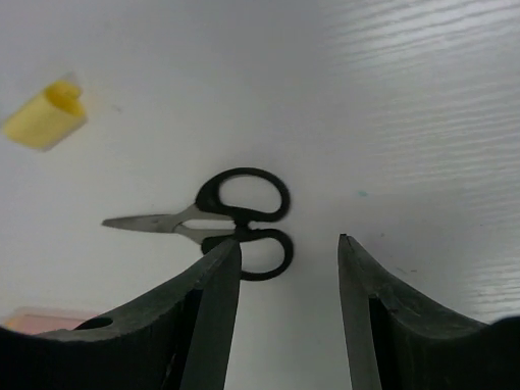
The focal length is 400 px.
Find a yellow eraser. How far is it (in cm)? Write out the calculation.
Pixel: (52, 114)
Endpoints: (16, 141), (80, 93)
Span in pixels = √((80 - 16)² + (141 - 93)²) = 80 px
Physical span ≈ 4.3 cm
Depth = focal length × physical span / span in pixels = 400 × 4.3 / 80 = 21.5 cm
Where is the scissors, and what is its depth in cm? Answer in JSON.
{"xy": [209, 207], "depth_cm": 21.3}
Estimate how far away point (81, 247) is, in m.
0.241
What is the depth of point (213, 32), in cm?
20.0
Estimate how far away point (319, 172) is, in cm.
19.7
